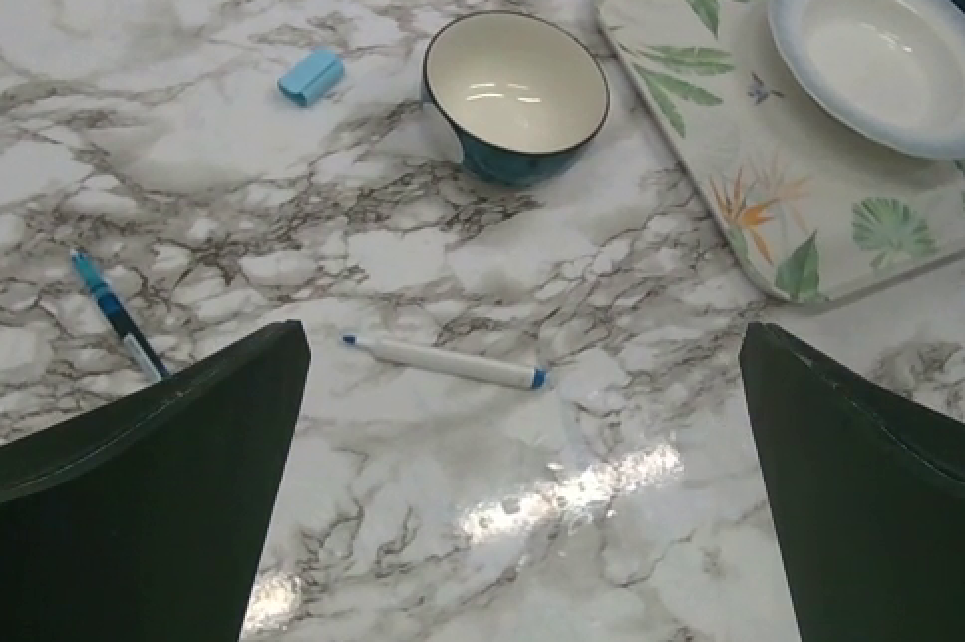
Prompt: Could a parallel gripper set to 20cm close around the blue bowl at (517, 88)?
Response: Yes.

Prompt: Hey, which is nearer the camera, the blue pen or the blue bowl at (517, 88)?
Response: blue pen

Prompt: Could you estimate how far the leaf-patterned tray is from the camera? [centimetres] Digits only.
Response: 55.9

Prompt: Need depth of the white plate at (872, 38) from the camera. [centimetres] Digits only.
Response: 65.4

